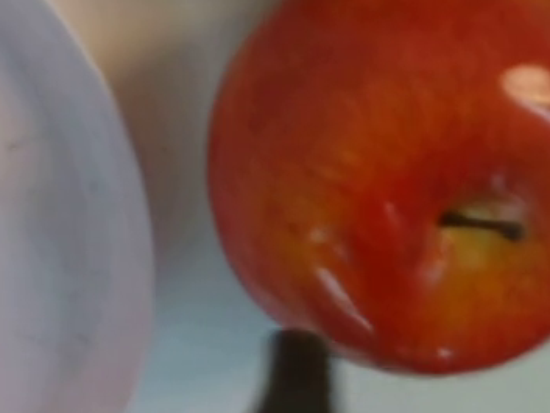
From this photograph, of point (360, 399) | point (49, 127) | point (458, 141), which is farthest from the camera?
point (360, 399)

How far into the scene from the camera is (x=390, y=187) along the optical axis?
15.2 centimetres

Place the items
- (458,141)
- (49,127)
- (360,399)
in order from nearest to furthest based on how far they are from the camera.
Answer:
(458,141), (49,127), (360,399)

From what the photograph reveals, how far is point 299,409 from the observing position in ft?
0.296

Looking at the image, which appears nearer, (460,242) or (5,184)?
(460,242)

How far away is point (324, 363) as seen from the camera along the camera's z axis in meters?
0.102

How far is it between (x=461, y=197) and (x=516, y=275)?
1.7 cm

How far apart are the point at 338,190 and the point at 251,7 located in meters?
0.074

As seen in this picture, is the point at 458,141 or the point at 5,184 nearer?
the point at 458,141

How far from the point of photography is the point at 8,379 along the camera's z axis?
231mm

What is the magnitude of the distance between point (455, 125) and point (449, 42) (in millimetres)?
14

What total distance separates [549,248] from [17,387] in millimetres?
135

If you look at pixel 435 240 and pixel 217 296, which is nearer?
pixel 435 240

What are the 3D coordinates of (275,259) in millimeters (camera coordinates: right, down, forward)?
(0, 9, 163)

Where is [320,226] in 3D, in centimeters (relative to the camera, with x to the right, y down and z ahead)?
(0.7, 0.3, 15.5)

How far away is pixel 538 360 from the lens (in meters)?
0.252

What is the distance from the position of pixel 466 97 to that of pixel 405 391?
0.117 m

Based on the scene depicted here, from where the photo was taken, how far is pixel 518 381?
0.831ft

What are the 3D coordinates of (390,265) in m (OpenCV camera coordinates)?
(0.018, 0.010, 0.154)

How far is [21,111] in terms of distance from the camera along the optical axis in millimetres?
209

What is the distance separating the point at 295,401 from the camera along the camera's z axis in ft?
0.301

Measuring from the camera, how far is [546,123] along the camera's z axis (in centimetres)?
15.5
